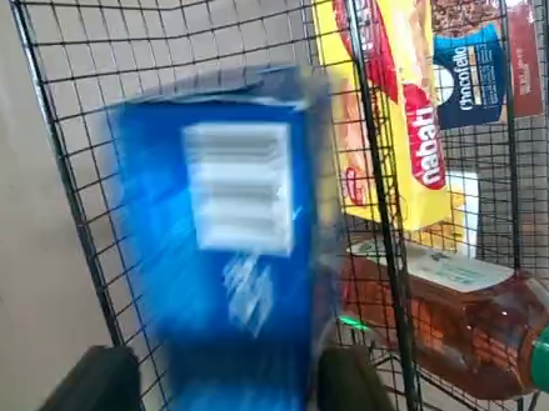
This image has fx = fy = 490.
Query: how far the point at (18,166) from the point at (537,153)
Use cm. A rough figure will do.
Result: Close to 77 cm.
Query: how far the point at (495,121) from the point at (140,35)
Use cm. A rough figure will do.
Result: Close to 45 cm.
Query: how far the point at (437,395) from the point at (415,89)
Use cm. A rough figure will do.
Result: Close to 47 cm.
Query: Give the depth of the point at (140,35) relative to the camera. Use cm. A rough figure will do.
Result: 64 cm from the camera.
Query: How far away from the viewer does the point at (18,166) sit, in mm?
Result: The point at (18,166) sits about 804 mm away.
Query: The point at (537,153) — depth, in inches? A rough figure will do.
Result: It's 20 in away.
